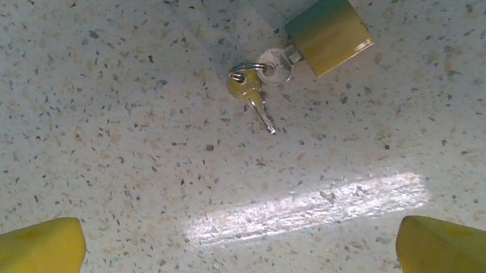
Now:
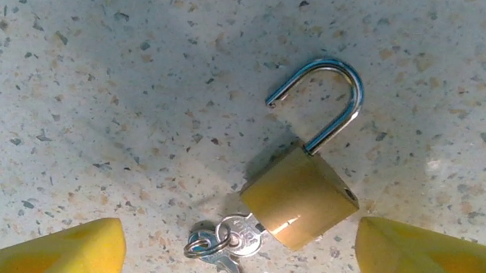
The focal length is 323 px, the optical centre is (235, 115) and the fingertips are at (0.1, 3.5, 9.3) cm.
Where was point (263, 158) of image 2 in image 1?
[304, 7]
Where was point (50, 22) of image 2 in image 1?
out of view
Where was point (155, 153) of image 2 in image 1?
out of view
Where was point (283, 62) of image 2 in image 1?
out of view
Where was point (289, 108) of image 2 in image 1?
out of view
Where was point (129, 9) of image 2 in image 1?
out of view
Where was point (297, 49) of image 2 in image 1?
out of view
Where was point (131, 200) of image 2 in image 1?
[188, 37]
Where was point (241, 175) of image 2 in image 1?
[284, 22]
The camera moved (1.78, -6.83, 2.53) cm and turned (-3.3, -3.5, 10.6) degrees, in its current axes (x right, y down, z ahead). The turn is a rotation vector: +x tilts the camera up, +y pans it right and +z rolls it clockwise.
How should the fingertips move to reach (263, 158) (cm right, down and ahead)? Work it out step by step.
Same point in image 1: (304, 7)
Lens distortion: small
Corrected for the turn = (304, 7) rotated by (3.3, 3.5, -10.6) degrees = (303, -29)
Shift in y = -29 - 158 = -187 px
Pixels from centre = -29 - 115 = -144 px
Depth = (focal length * move down - pixels from centre * move ahead) / shift = (323 * (-6.83) - (-144) * 2.53) / (-187) = (-2206.09 - (-364.32)) / (-187) = -1841.77 / (-187) = 9.8 cm
Right of the camera = (x - centre x) * depth / focal length = (263 - 235) * 9.8 / 323 = 0.8 cm
Down from the camera = (y - centre y) * depth / focal length = (158 - 115) * 9.8 / 323 = 1.3 cm
Offset = (right, down, depth) - fingertips = (0.8, 1.3, 9.8) - (0.1, 3.5, 9.3) = (0.7, -2.2, 0.5) cm
Between the fingers? maybe
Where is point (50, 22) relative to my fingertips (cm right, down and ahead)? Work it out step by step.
Same point in image 1: out of view, so can't triangulate
Depth by eye: about 9.8 cm
Right of the camera = (x - centre x) * depth / focal length = (50 - 235) * 9.8 / 323 = -5.6 cm
Down from the camera = (y - centre y) * depth / focal length = (22 - 115) * 9.8 / 323 = -2.8 cm
Offset = (right, down, depth) - fingertips = (-5.6, -2.8, 9.8) - (0.1, 3.5, 9.3) = (-5.7, -6.3, 0.5) cm
Between the fingers? no
